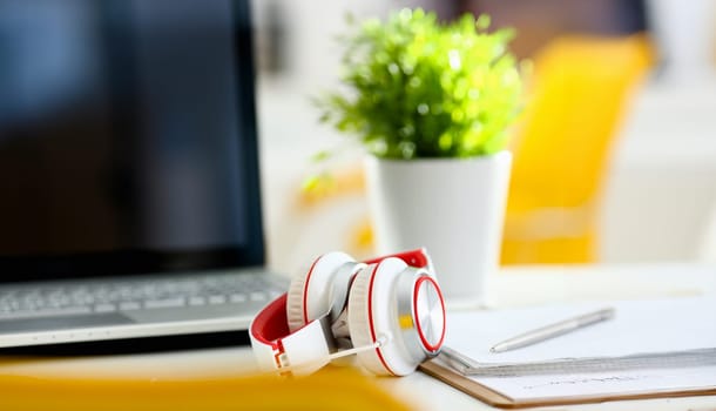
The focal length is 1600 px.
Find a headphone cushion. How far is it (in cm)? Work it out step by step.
Position in the image: (378, 318)
Edges: (372, 264), (385, 374)
Apparent size = √((385 − 372)² + (374 − 264)²) = 111 px
True size ≈ 7.8 cm
Depth = focal length × true size / apparent size = 1600 × 7.8 / 111 = 112.4 cm
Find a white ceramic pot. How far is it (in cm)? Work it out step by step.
Position in the image: (443, 215)
Edges: (371, 156), (498, 263)
Apparent size = √((498 − 371)² + (263 − 156)²) = 166 px
True size ≈ 15.1 cm
Depth = focal length × true size / apparent size = 1600 × 15.1 / 166 = 145.5 cm
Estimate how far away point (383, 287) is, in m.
1.128
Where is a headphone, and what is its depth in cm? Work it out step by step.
Position in the image: (355, 315)
Edges: (249, 334), (444, 301)
Apparent size = √((444 − 249)² + (334 − 301)²) = 198 px
True size ≈ 14.1 cm
Depth = focal length × true size / apparent size = 1600 × 14.1 / 198 = 113.9 cm
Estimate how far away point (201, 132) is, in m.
1.528
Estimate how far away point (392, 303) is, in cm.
112.8
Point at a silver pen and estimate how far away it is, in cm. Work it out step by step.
Position in the image: (553, 330)
Edges: (490, 350), (613, 310)
Apparent size = √((613 − 490)² + (350 − 310)²) = 129 px
True size ≈ 9.9 cm
Depth = focal length × true size / apparent size = 1600 × 9.9 / 129 = 122.8 cm
